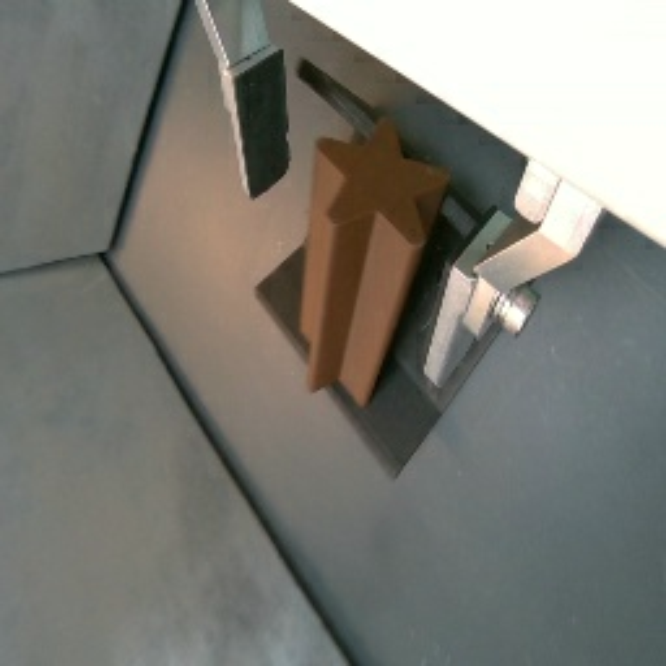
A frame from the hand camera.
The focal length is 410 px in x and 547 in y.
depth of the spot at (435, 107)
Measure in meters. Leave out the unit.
0.224
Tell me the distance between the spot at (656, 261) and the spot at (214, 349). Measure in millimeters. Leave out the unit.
283
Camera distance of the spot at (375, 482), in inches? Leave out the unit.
10.4
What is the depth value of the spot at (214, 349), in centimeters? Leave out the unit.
32.8
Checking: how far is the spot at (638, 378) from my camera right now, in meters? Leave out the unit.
0.189
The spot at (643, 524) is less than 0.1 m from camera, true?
no
